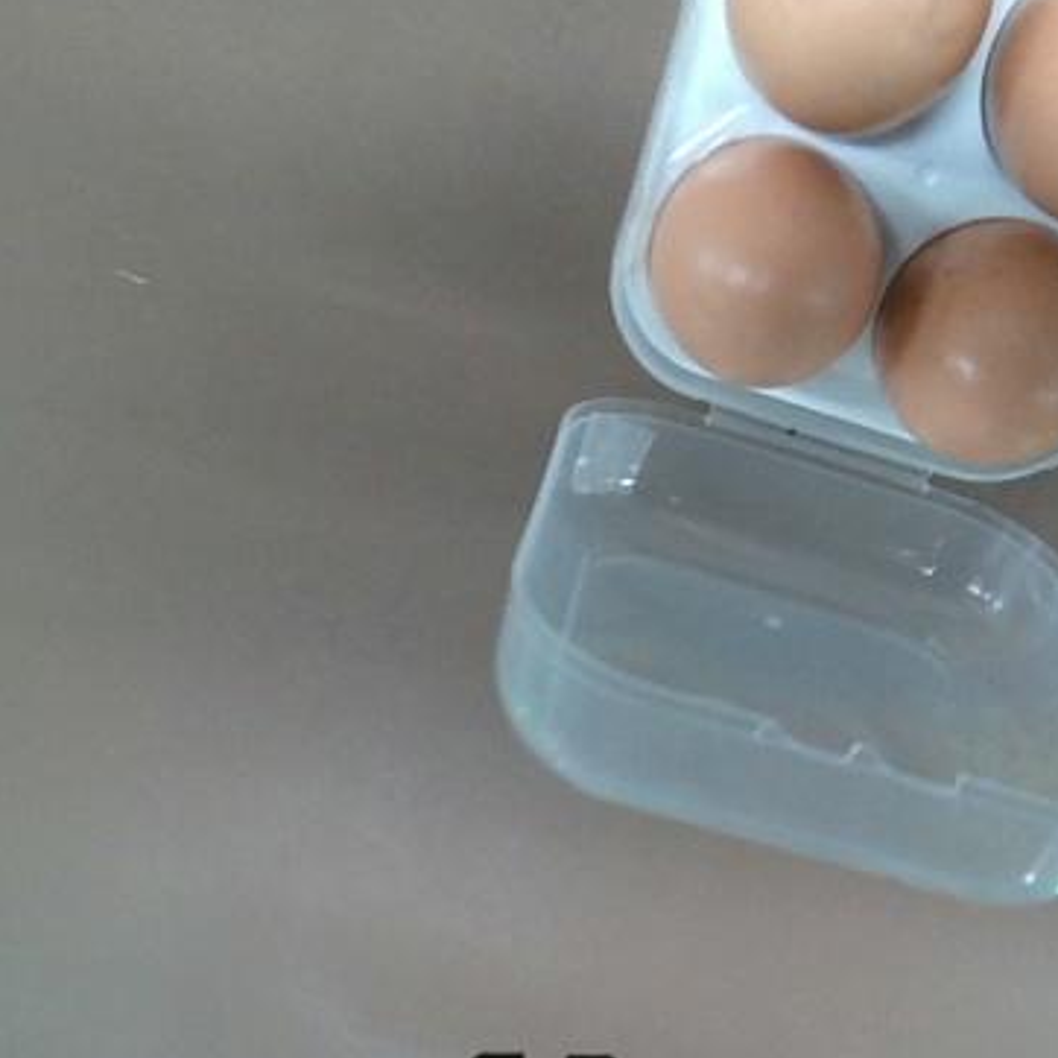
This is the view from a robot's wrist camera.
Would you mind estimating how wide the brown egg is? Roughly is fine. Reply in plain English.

Best guess: 0.04 meters.

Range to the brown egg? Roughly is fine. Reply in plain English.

0.20 meters.

